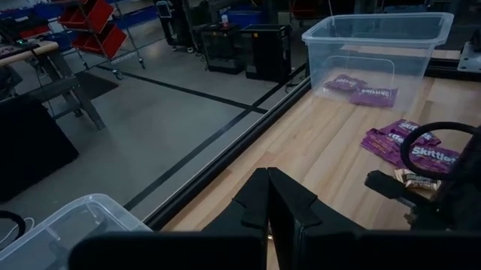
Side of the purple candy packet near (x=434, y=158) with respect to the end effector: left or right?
Right.
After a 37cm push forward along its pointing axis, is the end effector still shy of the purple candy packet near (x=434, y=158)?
No.
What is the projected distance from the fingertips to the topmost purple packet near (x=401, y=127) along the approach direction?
About 12.6in.
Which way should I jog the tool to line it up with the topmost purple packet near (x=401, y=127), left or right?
Right.
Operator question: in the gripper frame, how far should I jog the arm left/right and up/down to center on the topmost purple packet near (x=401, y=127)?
Right: 10.9in, down: 3.1in.
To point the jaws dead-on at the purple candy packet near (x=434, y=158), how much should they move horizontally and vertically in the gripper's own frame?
Right: 11.4in, down: 4.1in.
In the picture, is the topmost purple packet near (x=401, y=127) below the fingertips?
No.
